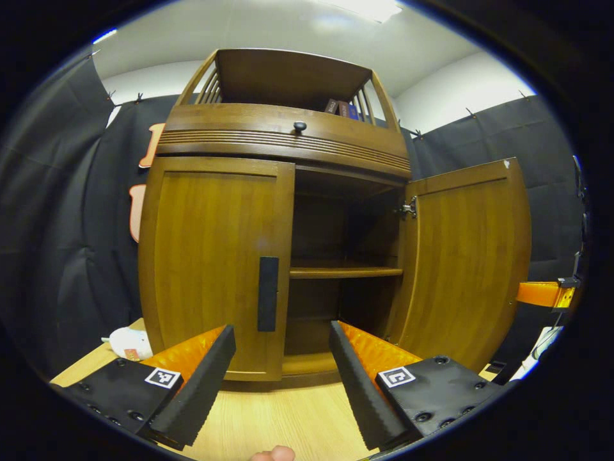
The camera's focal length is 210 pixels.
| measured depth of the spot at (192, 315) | 29.8 cm |
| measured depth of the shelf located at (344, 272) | 38.1 cm |
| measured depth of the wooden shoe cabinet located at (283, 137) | 34.7 cm |
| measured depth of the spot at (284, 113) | 35.7 cm |
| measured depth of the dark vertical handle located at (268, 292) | 30.3 cm |
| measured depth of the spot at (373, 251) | 56.7 cm |
